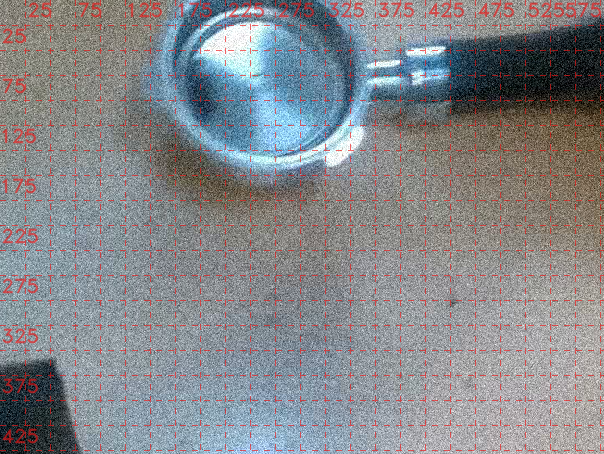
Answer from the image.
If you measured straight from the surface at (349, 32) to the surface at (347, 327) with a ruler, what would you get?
~88mm
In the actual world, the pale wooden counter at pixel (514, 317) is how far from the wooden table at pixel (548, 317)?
~11mm
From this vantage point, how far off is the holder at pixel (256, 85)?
~311mm
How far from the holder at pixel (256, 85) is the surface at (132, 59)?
~40mm
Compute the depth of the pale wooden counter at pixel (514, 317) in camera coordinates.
~314mm
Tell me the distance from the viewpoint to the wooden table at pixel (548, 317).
~316mm
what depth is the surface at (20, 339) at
~285mm
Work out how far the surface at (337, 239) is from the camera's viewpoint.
~312mm
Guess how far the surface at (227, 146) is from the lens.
~301mm
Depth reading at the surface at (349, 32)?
~300mm
